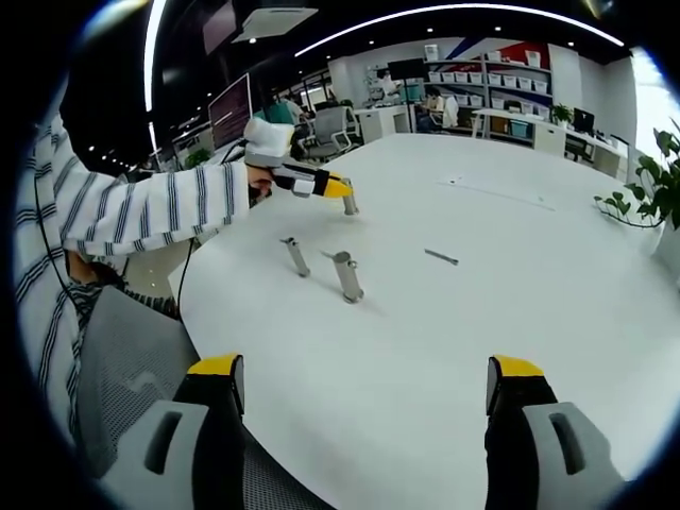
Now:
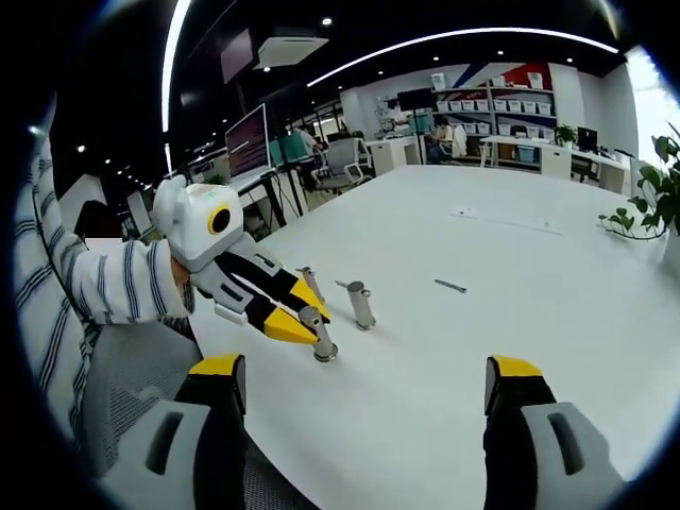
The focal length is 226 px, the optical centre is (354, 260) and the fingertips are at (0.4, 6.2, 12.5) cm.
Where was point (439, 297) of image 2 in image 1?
[429, 268]
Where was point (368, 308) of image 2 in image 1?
[355, 280]
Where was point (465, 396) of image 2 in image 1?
[459, 373]
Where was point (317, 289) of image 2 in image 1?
[302, 260]
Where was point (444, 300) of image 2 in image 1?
[434, 271]
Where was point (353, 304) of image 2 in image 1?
[339, 275]
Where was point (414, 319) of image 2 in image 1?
[403, 290]
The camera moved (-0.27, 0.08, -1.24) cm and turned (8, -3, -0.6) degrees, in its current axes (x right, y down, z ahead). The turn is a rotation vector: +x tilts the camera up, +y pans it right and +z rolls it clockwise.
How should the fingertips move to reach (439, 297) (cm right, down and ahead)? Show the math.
Same point in image 1: (429, 268)
Lens distortion: small
With the camera's turn undone = (429, 268) rotated by (-8, 3, 0.6) degrees = (443, 301)
Disparity in x = 443 - 439 = 4 px, too small to triangulate
Depth: about 29.1 cm
Right of the camera: about 11.7 cm
Down from the camera: about 5.1 cm
From the fingertips = (right, down, depth) - fingertips = (11.7, 5.1, 29.1) - (0.4, 6.2, 12.5) = (11.3, -1.1, 16.6) cm
Would the fingertips close on that exact spot? no
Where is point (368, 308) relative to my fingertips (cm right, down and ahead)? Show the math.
Same point in image 1: (355, 280)
Lens distortion: small
With the camera's turn undone = (355, 280) rotated by (-8, 3, 0.6) degrees = (367, 313)
Disparity in y = 313 - 308 = 5 px, too small to triangulate
Depth: about 26.2 cm
Right of the camera = (x - centre x) * depth / focal length = (368 - 354) * 26.2 / 226 = 1.6 cm
Down from the camera = (y - centre y) * depth / focal length = (308 - 260) * 26.2 / 226 = 5.6 cm
From the fingertips = (right, down, depth) - fingertips = (1.6, 5.6, 26.2) - (0.4, 6.2, 12.5) = (1.2, -0.6, 13.7) cm
Would the fingertips close on that exact spot? no
